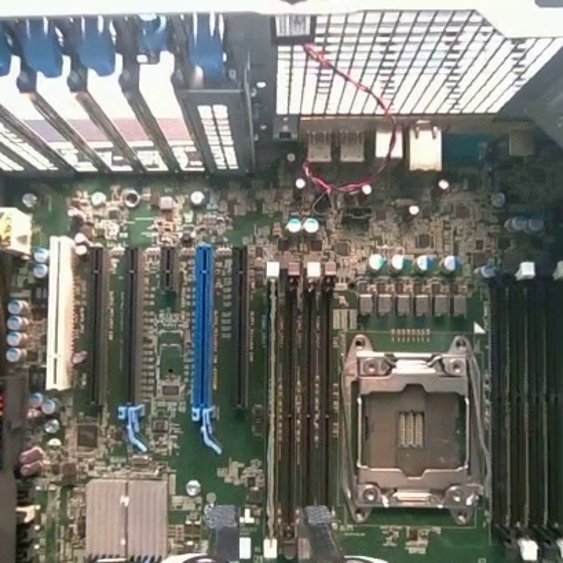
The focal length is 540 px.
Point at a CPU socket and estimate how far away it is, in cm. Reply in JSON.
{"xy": [412, 434], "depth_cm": 30.0}
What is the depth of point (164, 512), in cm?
30.1
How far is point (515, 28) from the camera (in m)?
0.176
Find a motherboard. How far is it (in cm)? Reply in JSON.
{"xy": [270, 344], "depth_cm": 30.7}
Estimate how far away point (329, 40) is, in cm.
20.4
